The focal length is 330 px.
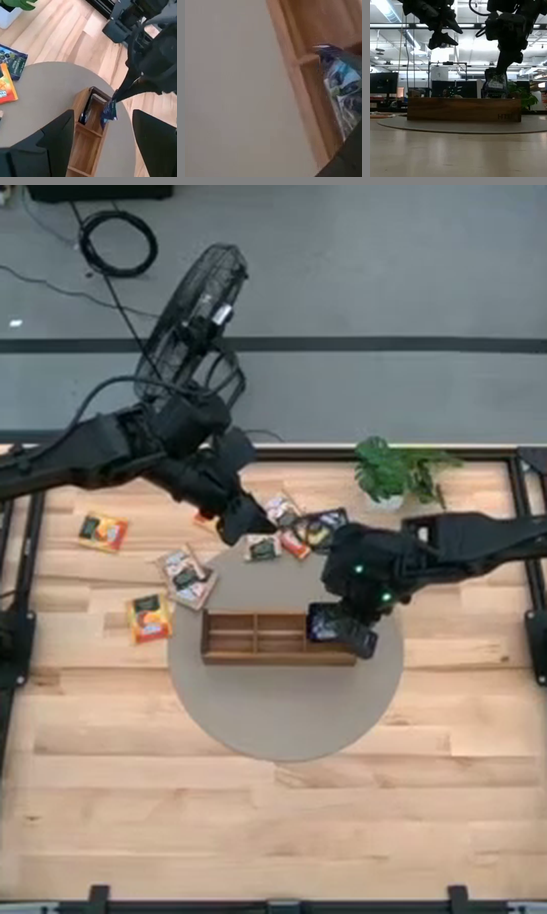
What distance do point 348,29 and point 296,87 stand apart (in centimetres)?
6.2

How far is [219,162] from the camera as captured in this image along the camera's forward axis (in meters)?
0.262

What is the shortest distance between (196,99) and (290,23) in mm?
106

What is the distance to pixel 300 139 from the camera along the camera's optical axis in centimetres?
23.6

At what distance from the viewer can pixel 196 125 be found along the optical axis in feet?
0.888

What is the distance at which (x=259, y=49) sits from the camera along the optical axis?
25.2 cm

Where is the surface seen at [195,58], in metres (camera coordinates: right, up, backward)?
(-0.058, 0.023, -0.274)

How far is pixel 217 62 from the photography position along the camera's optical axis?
0.266 m

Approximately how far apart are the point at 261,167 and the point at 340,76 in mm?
129

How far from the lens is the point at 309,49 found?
0.229m

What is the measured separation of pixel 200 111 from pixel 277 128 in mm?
63

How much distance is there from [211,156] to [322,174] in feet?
0.686

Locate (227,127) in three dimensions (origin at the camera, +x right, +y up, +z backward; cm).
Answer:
(-3.2, -2.8, -26.0)

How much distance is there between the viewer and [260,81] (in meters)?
0.251

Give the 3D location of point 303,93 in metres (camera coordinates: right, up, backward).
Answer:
(0.017, -0.003, -0.187)

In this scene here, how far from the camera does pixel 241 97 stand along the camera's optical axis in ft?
0.841

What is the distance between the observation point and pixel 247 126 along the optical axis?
0.831ft

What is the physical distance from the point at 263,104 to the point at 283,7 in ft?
0.254
